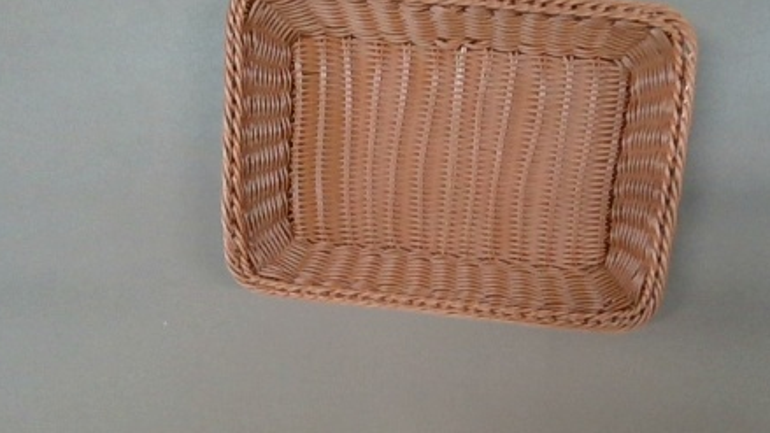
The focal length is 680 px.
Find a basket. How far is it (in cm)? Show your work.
Pixel: (456, 149)
Opposite edges: (224, 127), (682, 172)
Size in the image = sqrt((682 - 224)^2 + (172 - 127)^2) = 460 px
Physical size: about 34.2 cm
Distance = focal length * physical size / size in the image = 680 * 34.2 / 460 = 50.6 cm
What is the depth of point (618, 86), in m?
0.540
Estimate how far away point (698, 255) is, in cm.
57.0
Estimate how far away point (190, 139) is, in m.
0.573
